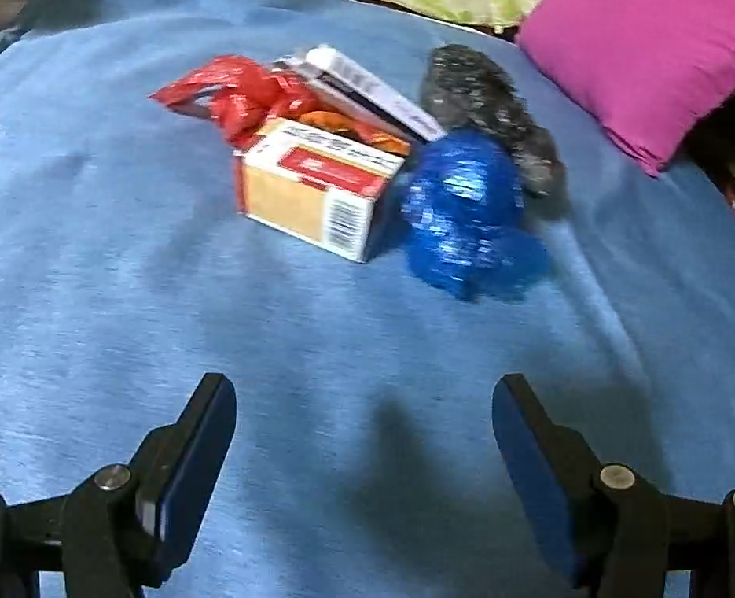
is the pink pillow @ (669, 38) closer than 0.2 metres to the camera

No.

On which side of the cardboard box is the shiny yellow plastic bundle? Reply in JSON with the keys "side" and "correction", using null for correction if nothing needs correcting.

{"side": "right", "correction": "The shiny plastic bundle to the right of the box is blue, not yellow."}

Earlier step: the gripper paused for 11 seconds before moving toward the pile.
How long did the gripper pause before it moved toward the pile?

11 seconds

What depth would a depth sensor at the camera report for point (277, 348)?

About 0.216 metres.

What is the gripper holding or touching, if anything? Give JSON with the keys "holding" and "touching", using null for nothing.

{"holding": null, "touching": null}

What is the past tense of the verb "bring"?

Brought

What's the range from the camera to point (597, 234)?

About 0.351 metres.

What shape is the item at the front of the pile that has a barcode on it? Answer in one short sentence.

It is a rectangular box.

